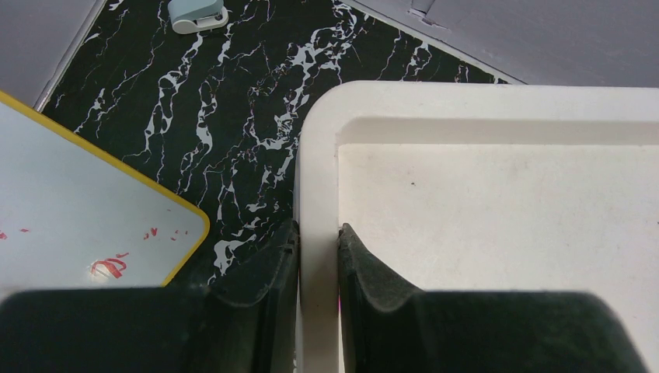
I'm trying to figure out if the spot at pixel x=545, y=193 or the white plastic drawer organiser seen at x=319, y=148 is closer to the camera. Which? the white plastic drawer organiser seen at x=319, y=148
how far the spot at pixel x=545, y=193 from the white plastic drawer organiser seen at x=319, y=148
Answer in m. 0.121 m
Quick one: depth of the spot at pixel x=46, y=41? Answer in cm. 38.2 cm
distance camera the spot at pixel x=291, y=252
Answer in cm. 10.5 cm
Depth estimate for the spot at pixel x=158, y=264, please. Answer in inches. 13.1 in
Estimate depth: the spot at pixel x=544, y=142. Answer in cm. 16.9 cm
